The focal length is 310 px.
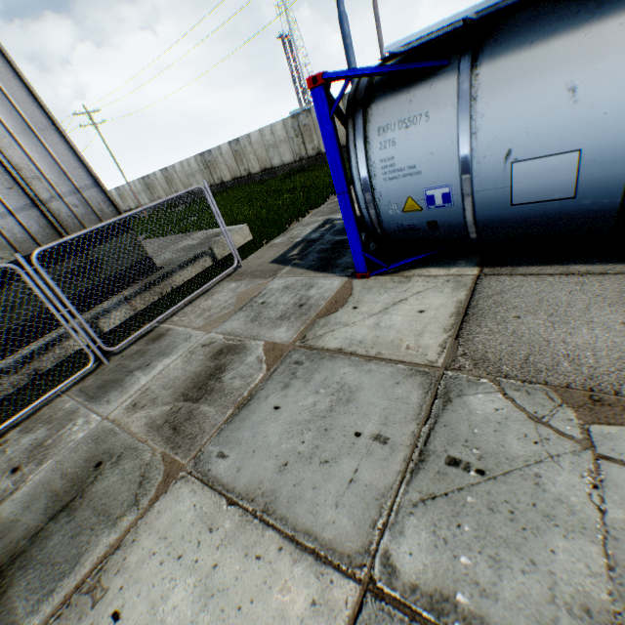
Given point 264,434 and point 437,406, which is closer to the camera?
point 437,406

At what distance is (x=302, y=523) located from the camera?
239 centimetres

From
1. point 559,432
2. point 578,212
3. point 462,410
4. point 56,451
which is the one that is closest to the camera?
point 559,432

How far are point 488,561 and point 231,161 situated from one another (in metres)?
30.2

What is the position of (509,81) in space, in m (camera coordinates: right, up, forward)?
(2.05, 2.41, 3.26)

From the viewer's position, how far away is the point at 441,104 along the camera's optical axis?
3.66m

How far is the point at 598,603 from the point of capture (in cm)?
162

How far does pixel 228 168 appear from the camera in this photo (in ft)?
91.0

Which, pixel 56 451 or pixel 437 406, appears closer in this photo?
pixel 437 406

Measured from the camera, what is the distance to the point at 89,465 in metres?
3.64

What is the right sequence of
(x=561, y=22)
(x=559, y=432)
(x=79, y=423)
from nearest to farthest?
(x=559, y=432) → (x=561, y=22) → (x=79, y=423)

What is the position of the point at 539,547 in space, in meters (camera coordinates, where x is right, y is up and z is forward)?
(1.36, -1.40, 1.87)

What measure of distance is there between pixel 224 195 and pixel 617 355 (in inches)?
936

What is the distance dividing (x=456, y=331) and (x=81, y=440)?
493cm

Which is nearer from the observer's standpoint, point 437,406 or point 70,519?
point 437,406

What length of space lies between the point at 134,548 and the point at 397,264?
15.7 feet

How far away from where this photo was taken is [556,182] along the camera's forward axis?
3434mm

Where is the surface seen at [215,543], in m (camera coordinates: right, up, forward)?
(-0.77, -1.82, 2.46)

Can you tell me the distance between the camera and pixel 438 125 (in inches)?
147

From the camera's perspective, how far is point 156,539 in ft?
8.64

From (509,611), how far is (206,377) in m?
3.82

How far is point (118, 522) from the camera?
2.88m

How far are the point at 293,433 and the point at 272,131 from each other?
25255 mm
